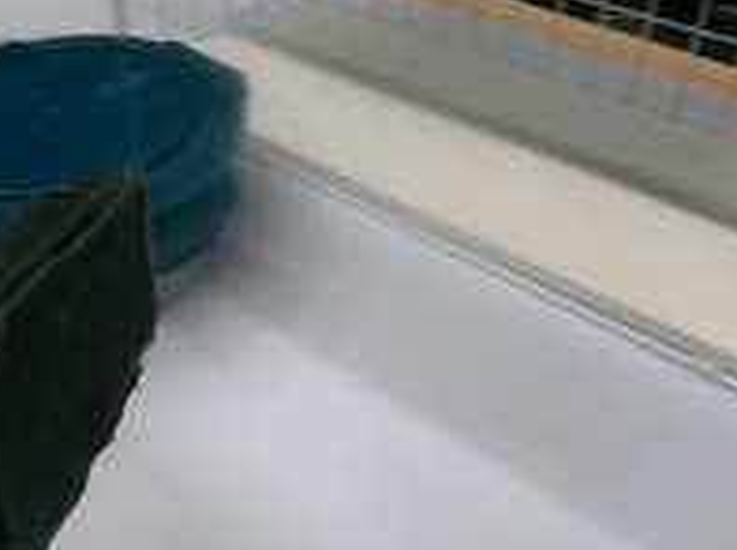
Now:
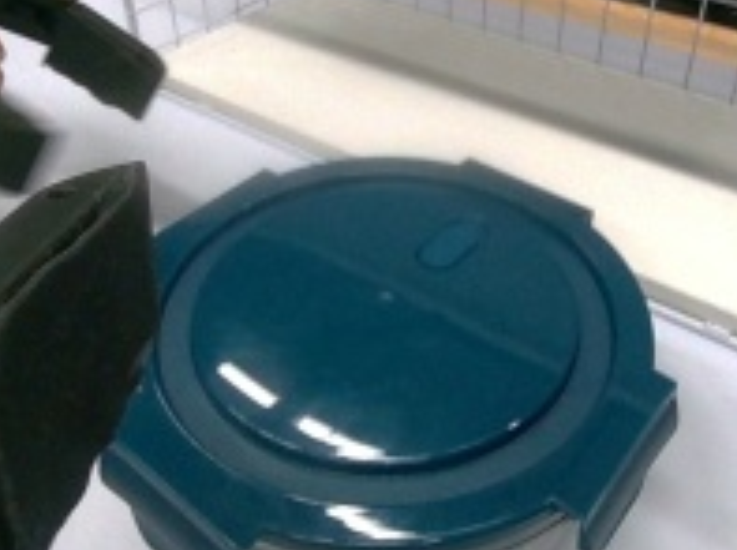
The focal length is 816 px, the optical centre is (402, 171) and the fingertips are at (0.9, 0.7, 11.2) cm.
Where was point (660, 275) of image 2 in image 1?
[648, 307]
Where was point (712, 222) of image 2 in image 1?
[700, 256]
